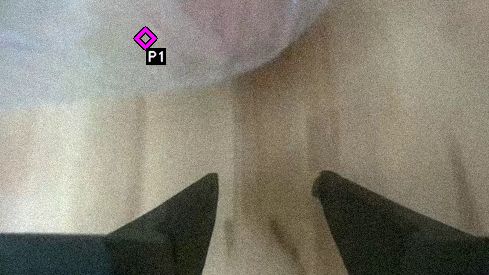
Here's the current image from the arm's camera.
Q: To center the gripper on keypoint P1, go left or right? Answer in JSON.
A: {"value": "left"}
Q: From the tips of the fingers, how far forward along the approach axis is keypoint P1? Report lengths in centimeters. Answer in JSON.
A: {"value_cm": 6.8}
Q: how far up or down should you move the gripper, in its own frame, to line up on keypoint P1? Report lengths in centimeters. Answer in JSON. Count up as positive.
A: {"up_cm": 6.0}
